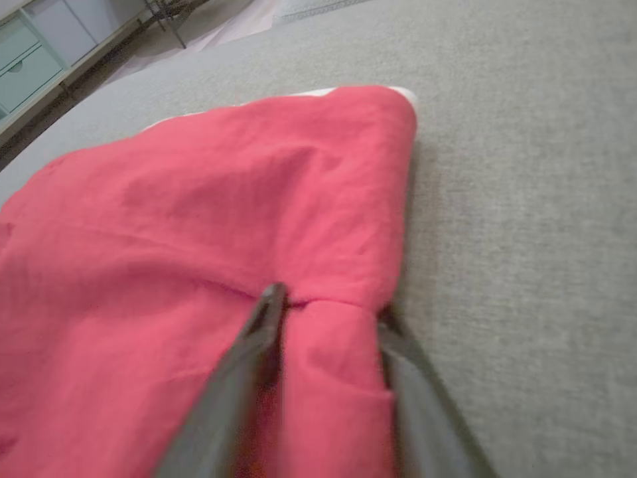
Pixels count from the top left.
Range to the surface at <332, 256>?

~0.096 metres

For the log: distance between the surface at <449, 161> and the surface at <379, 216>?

~0.047 metres

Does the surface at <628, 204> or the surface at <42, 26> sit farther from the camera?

The surface at <42, 26>

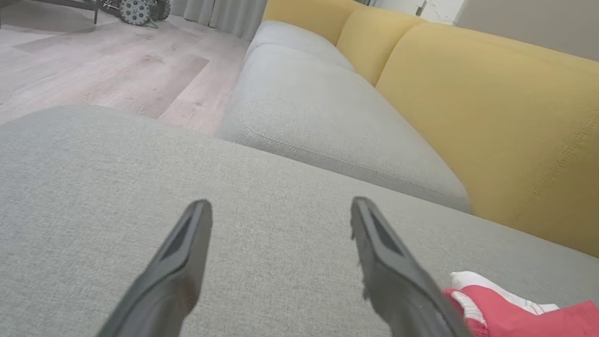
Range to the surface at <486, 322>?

~0.248 metres

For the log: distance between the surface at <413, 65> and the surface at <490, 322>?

~1.284 metres

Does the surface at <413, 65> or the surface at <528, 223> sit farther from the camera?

The surface at <413, 65>

